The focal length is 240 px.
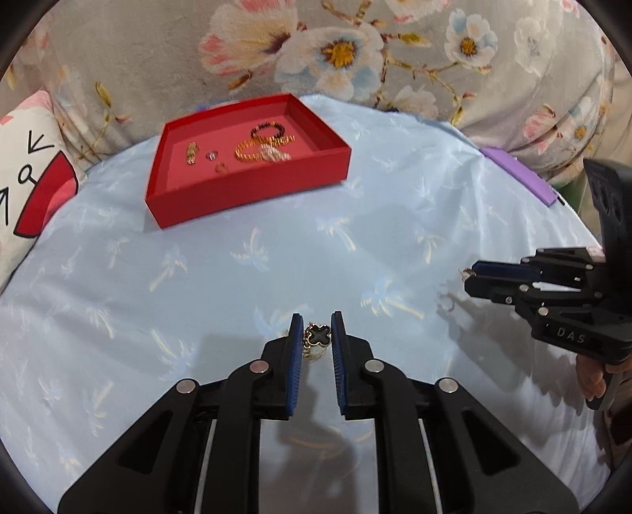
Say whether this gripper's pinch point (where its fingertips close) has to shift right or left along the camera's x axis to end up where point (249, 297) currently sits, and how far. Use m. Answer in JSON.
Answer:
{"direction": "left", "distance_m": 0.053}

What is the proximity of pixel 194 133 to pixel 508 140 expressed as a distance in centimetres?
82.2

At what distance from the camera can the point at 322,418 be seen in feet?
0.421

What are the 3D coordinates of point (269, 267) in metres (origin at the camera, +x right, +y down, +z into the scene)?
(-0.041, 0.010, 0.210)

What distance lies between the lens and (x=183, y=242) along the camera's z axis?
8.91 inches

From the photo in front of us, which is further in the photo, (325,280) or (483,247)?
(483,247)

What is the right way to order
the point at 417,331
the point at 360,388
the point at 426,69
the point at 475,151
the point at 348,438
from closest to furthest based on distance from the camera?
the point at 360,388 → the point at 348,438 → the point at 417,331 → the point at 426,69 → the point at 475,151

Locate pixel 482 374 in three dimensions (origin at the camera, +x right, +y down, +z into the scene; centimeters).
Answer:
(13.2, 9.3, 14.3)

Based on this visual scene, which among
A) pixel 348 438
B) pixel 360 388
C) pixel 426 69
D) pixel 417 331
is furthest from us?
pixel 426 69

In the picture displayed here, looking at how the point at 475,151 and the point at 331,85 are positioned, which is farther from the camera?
the point at 475,151

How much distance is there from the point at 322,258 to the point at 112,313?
208mm

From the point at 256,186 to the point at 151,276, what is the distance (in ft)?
0.481

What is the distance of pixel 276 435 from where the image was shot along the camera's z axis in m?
0.118

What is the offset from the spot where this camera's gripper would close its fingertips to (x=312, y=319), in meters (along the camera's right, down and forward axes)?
(-0.003, 0.012, 0.048)

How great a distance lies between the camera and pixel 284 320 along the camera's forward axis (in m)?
0.176

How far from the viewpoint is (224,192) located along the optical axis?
0.793 feet

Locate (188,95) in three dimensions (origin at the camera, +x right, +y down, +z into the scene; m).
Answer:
(-0.249, -0.315, 0.348)

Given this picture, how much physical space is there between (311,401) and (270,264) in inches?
4.77

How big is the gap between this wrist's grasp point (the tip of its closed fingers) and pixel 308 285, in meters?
0.070

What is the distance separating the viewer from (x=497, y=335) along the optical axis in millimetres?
165

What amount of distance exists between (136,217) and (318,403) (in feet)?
0.978

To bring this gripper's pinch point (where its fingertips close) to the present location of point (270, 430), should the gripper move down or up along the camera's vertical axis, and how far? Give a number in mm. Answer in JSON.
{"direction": "down", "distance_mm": 72}

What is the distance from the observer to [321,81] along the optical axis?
0.390 metres

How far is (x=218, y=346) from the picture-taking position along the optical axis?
0.157 metres

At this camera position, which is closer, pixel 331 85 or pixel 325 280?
pixel 325 280

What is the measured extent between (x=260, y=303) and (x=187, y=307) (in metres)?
0.062

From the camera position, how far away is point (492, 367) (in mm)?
145
